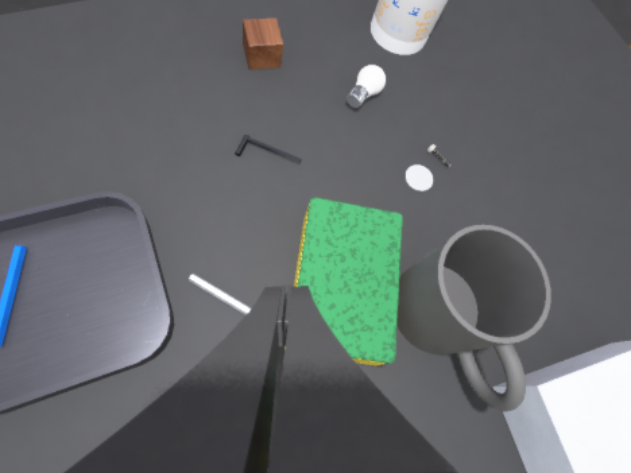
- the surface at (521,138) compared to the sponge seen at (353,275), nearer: the sponge seen at (353,275)
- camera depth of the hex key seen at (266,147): 32.3 cm
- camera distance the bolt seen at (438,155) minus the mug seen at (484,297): 5.1 cm
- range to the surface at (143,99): 32.5 cm
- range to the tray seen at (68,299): 26.3 cm
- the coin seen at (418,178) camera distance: 33.8 cm
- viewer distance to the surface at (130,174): 30.2 cm
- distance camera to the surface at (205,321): 27.5 cm
